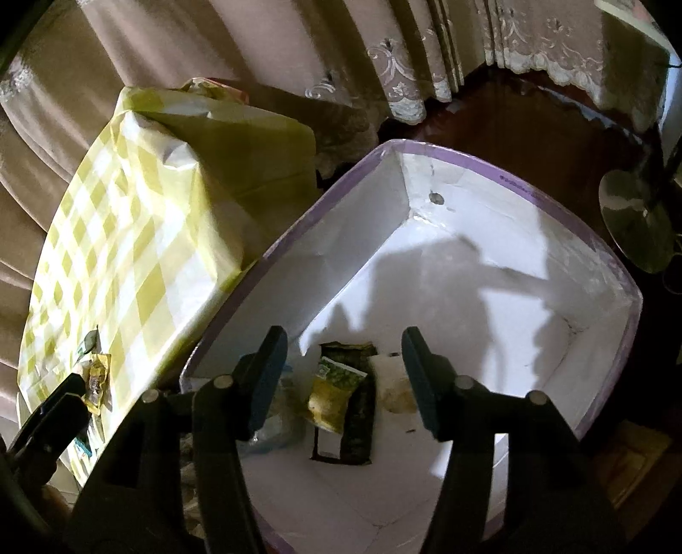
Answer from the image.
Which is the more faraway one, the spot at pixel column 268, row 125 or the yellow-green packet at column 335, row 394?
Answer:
The spot at pixel column 268, row 125.
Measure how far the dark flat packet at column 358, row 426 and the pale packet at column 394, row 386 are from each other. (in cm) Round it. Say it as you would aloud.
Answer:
Five centimetres.
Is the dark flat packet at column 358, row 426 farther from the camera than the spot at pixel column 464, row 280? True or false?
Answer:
False.
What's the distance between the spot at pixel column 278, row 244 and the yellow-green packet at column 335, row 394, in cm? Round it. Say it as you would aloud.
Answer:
Fourteen centimetres.
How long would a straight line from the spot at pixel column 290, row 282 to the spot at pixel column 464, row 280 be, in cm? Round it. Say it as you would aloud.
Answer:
Seventeen centimetres.
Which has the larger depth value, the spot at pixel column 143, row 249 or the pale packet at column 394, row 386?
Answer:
The spot at pixel column 143, row 249.
